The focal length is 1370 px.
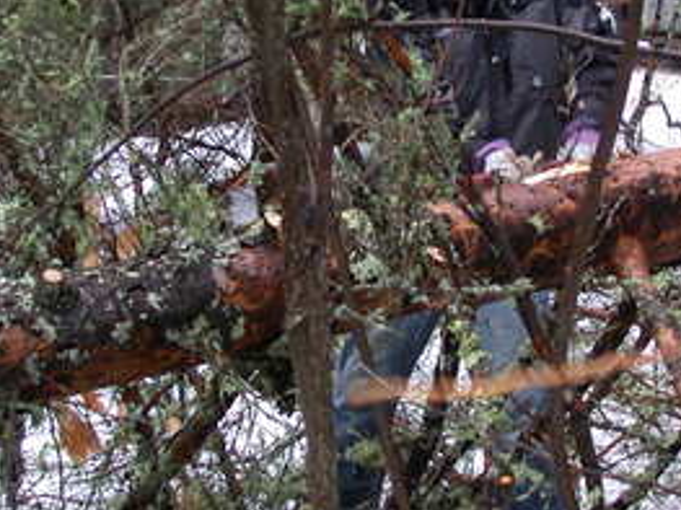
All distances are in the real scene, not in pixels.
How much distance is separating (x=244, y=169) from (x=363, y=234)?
468mm

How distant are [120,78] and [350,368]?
1.34 meters

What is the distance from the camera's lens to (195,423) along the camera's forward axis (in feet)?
7.97

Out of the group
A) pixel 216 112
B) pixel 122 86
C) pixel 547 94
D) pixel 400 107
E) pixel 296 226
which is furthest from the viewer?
pixel 547 94

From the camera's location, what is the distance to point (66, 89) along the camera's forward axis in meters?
2.12

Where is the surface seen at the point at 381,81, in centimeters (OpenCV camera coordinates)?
(5, -21, 162)

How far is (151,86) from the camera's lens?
2.85m

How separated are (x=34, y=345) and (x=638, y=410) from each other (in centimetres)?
106

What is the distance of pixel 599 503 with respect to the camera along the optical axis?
1.77 meters

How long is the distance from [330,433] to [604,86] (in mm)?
2129

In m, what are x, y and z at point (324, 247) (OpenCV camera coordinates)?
(-0.01, -0.01, 1.22)

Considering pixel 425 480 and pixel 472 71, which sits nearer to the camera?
pixel 425 480

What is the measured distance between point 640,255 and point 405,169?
931 millimetres

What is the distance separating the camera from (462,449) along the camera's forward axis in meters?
2.32

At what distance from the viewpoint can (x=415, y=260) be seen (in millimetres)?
1847

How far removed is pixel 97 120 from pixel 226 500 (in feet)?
2.72

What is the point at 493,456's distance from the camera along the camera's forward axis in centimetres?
187

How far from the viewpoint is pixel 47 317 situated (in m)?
2.14

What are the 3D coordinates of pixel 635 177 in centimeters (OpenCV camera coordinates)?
(57, -15, 259)

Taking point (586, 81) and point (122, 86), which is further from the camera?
point (586, 81)

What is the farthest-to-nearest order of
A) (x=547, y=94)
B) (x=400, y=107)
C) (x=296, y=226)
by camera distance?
(x=547, y=94)
(x=400, y=107)
(x=296, y=226)

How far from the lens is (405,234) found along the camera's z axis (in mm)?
1800

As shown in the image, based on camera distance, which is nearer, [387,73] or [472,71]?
[387,73]
